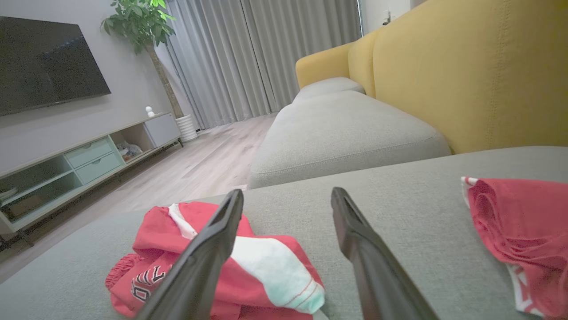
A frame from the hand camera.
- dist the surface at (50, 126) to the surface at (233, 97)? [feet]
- Approx. 7.8 feet
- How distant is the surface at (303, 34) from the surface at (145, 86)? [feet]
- Approx. 7.5 feet
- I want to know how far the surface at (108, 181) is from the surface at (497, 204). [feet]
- Approx. 9.7 feet
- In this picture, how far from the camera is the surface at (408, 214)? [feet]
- Approx. 0.8 feet
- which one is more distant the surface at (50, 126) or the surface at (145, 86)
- The surface at (145, 86)
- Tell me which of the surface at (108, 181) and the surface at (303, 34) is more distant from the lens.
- The surface at (303, 34)
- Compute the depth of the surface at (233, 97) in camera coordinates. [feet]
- Approx. 12.0 feet
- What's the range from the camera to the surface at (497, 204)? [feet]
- Approx. 0.6 feet
